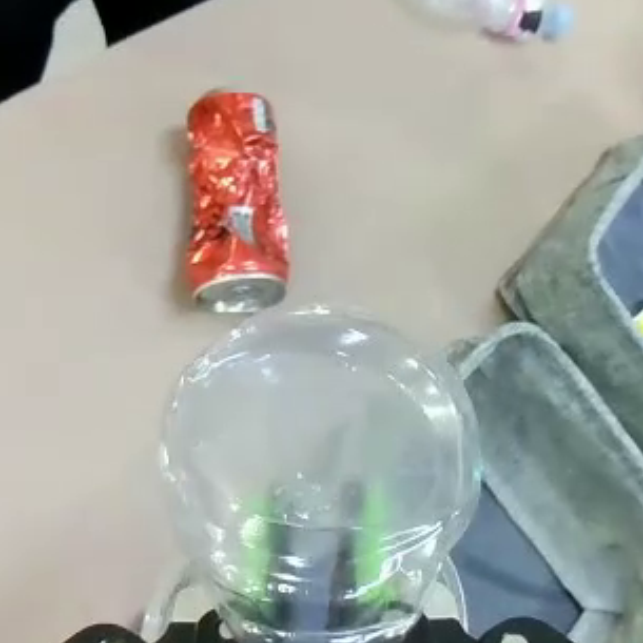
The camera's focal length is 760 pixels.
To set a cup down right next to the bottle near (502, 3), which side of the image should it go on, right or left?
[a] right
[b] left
[a]
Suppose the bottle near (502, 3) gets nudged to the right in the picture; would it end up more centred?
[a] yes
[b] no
[b]
